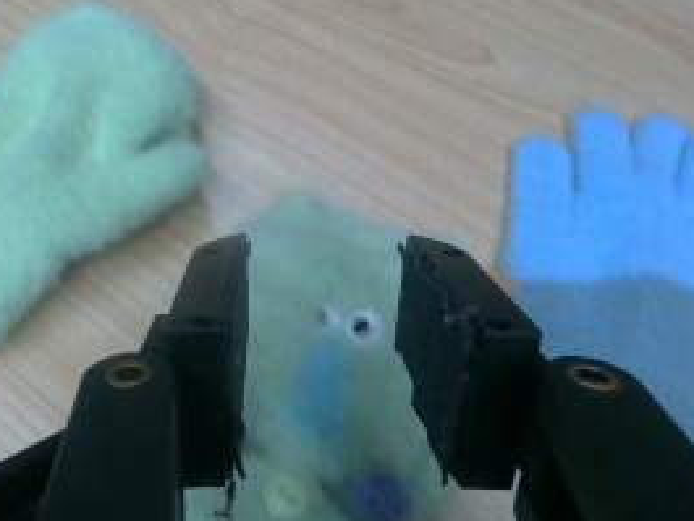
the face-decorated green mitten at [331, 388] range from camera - 14.2 cm
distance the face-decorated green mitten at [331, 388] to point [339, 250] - 3.9 cm
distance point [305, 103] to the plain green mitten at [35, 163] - 9.6 cm
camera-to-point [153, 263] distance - 17.2 cm
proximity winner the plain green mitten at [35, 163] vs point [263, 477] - Point [263, 477]
